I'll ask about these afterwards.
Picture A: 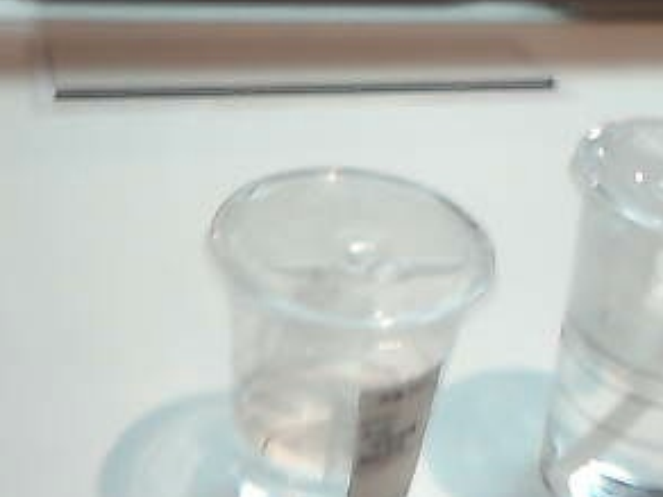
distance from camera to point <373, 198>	36.3 cm
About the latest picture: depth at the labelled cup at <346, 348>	32.1 cm
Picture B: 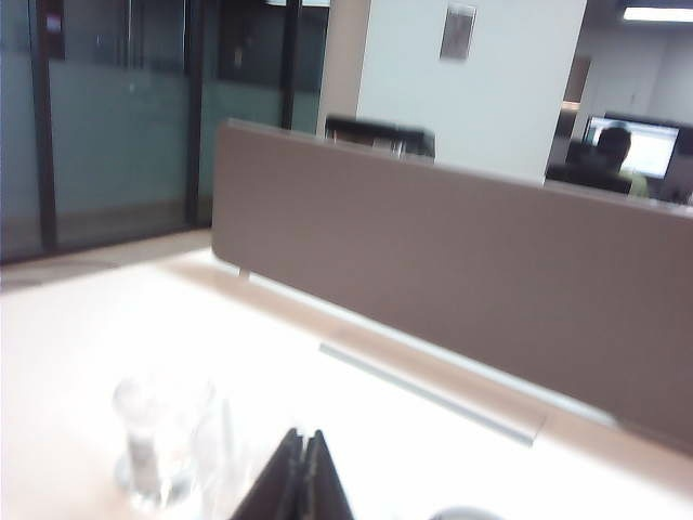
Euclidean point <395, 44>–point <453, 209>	163.8 cm
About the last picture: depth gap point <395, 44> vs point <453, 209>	139.0 cm
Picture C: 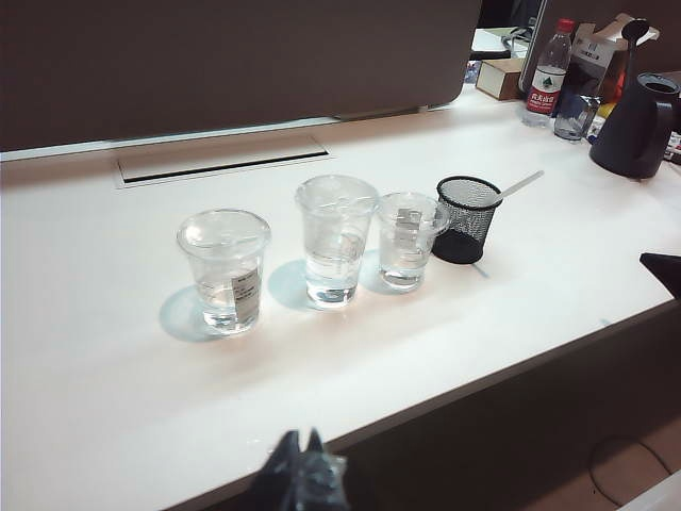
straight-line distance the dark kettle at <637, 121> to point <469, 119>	36.6 cm
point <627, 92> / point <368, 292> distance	70.0 cm
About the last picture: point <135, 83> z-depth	84.5 cm
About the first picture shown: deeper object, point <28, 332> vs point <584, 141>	point <28, 332>
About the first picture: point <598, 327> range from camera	37.2 cm
